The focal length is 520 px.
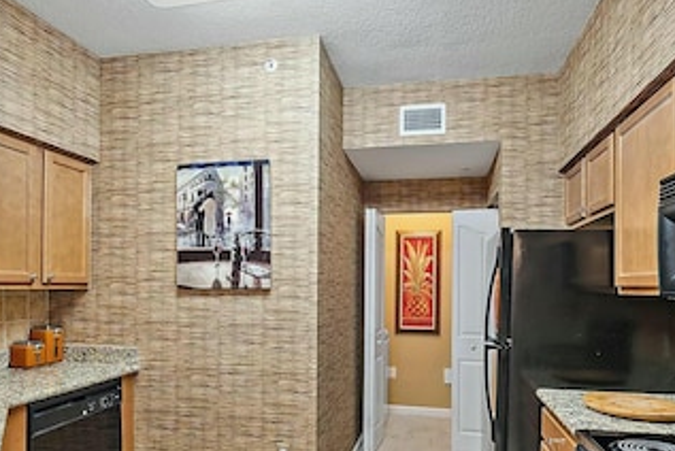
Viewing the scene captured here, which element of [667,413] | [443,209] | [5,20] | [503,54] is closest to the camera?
[667,413]

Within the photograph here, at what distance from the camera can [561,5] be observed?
8.56ft

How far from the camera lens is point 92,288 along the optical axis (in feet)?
10.0

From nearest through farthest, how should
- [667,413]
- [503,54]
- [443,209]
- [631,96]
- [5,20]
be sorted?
1. [667,413]
2. [631,96]
3. [5,20]
4. [503,54]
5. [443,209]

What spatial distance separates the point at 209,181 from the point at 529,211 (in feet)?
6.47

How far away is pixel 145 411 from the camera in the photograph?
2.86 metres

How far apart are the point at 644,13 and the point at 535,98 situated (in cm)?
139

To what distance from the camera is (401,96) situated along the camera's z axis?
358 centimetres

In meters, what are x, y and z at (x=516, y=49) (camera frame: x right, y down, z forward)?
(1.00, -0.95, 3.07)

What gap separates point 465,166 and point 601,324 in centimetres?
212

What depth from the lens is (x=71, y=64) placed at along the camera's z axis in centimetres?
301

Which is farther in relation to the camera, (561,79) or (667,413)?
(561,79)

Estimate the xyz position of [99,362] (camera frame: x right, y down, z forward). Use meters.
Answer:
(-1.37, 0.81, 2.93)

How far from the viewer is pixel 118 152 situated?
3136 millimetres

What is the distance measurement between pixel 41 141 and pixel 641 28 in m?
2.76

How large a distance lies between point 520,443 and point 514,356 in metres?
0.40

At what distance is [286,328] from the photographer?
2.77 m

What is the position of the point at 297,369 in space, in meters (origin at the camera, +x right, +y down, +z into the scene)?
(-0.22, 0.79, 2.73)

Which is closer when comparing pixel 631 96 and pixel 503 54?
pixel 631 96

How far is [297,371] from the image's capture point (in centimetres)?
273

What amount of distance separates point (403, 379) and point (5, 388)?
3803 mm

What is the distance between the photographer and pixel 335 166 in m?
3.36

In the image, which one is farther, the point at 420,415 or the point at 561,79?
the point at 420,415
